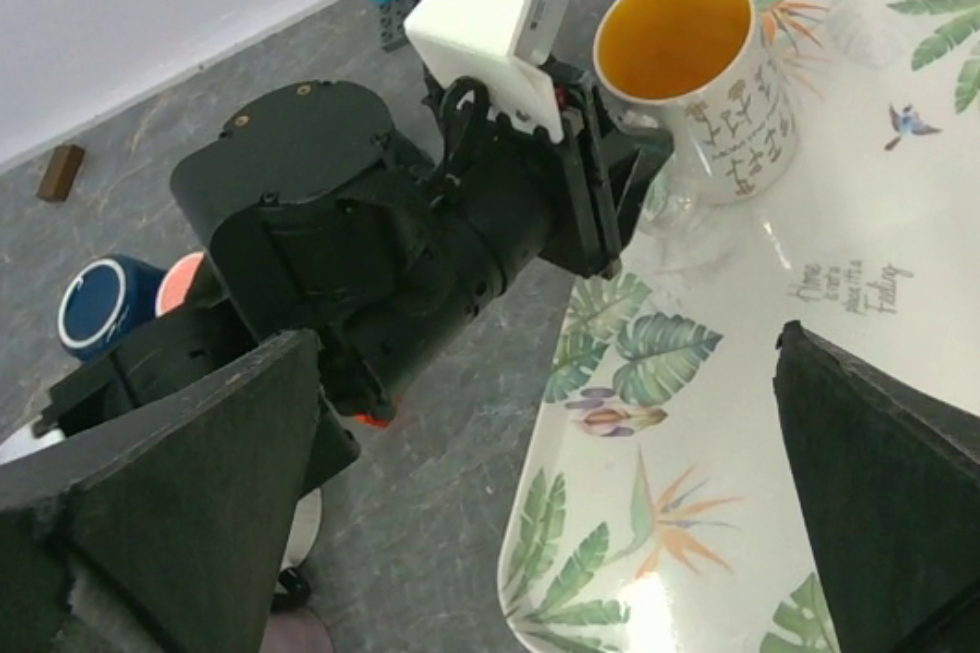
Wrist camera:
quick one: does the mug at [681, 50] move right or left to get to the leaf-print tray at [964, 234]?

right

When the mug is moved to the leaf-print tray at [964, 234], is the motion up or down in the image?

down

